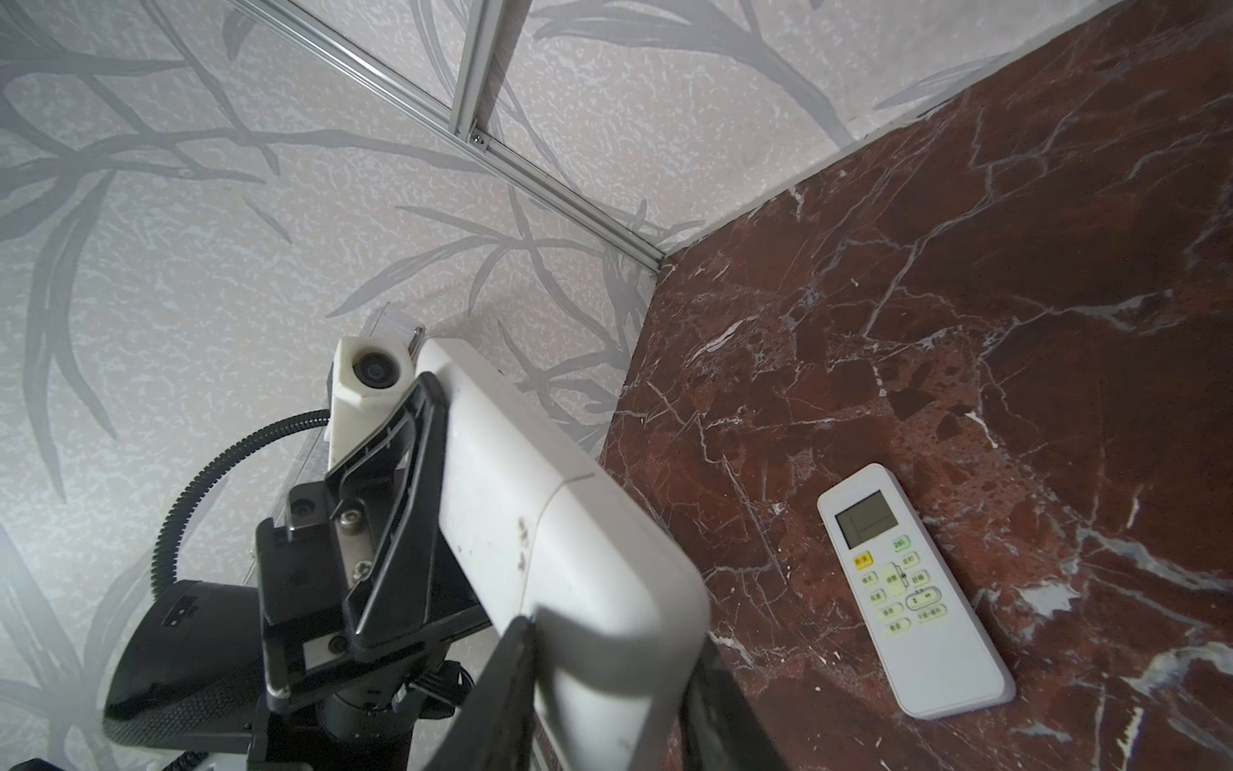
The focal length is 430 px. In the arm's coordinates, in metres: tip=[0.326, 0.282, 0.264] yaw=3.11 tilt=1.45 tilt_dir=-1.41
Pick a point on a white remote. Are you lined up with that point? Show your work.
White remote: at (948, 676)
Where the gripper would land if lowered straight down: (595, 637)
Offset right in the picture ~ -0.027 m (measured in the arm's xy plane; from this camera angle, the point appears right of the landing spot)
Offset up in the picture ~ 0.042 m (measured in the arm's xy plane; from this camera angle, the point appears below the landing spot)
Picture right, in the arm's axes = (cos(yaw), sin(yaw)) = (cos(3.11), sin(3.11)) = (-1.000, 0.032)
Picture up, in the arm's axes = (-sin(yaw), cos(yaw)) = (-0.032, -1.000)
Move = offset right * picture right + offset up * picture up = -0.027 * (-1.000, 0.032) + 0.042 * (-0.032, -1.000) = (0.026, -0.043) m
Target = tip + move = (0.326, 0.282) + (0.026, -0.043) = (0.352, 0.239) m
Length of the move = sqrt(0.026**2 + (-0.043)**2) = 0.050 m
Lined up (within 0.02 m)? 0.050 >= 0.02, so no
